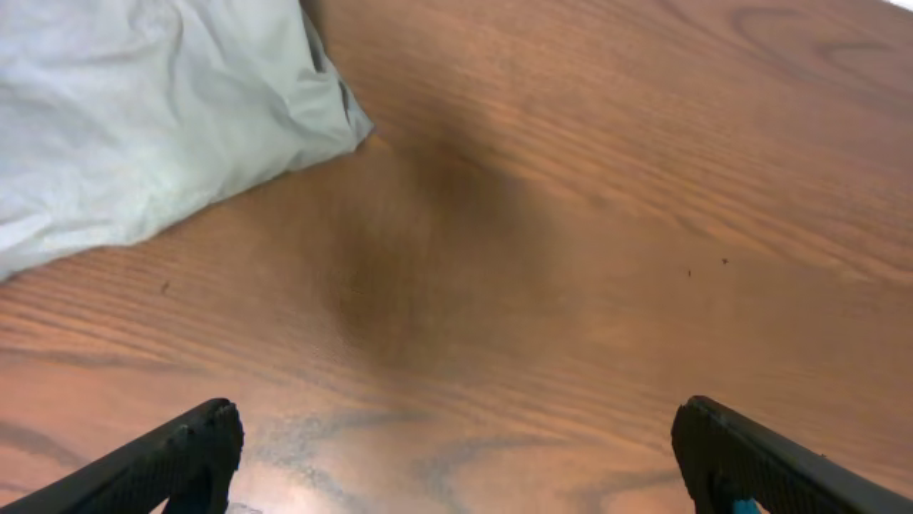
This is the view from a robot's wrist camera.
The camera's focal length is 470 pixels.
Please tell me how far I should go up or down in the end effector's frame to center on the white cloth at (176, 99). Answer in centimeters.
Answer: The gripper's vertical error to the white cloth at (176, 99), expressed in its own frame, is 3.7 centimeters up.
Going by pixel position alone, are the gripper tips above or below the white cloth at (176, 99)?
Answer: The gripper tips appear below the white cloth at (176, 99) in the image.
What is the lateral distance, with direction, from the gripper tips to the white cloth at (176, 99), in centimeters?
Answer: Roughly 16.6 centimeters to the left for the white cloth at (176, 99).
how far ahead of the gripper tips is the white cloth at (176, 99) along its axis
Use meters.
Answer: Roughly 0.211 meters.
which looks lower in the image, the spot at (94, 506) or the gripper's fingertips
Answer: In the image, the spot at (94, 506) appears lower than the gripper's fingertips.
